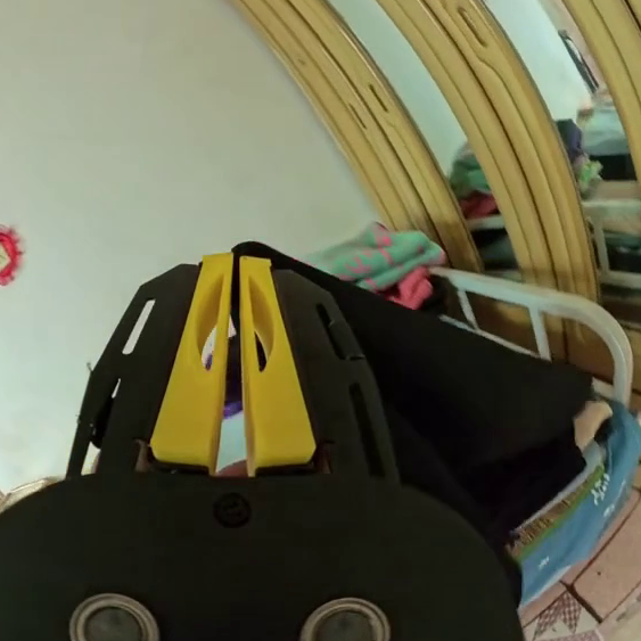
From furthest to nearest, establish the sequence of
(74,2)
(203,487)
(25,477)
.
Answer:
(25,477)
(74,2)
(203,487)

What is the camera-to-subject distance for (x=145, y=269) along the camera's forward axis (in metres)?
1.057

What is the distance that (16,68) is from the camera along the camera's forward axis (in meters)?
0.628

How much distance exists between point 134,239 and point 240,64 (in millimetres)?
837

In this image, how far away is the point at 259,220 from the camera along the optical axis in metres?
1.164

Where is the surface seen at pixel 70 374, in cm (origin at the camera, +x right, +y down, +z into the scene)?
(-99.4, 26.6, 103.7)

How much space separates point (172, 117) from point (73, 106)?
43.3 centimetres

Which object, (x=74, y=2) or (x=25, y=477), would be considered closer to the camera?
(x=74, y=2)

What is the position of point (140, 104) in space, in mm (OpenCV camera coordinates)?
(-655, -822, 894)

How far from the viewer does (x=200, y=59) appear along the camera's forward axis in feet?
3.025

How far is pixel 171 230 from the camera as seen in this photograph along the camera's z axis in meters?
1.057

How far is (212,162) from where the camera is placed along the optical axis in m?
1.051

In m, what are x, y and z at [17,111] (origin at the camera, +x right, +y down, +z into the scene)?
(-1.199, -0.828, 0.700)

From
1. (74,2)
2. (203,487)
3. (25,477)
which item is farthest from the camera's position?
(25,477)

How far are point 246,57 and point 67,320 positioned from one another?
1.310 metres

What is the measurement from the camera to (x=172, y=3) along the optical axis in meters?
0.797

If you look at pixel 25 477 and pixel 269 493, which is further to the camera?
pixel 25 477

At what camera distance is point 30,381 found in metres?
0.984

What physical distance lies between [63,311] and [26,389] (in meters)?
0.436

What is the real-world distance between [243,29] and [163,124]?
1.823 ft

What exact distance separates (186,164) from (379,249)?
0.785m

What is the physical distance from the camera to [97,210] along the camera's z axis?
0.943 m

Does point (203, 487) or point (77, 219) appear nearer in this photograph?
point (203, 487)
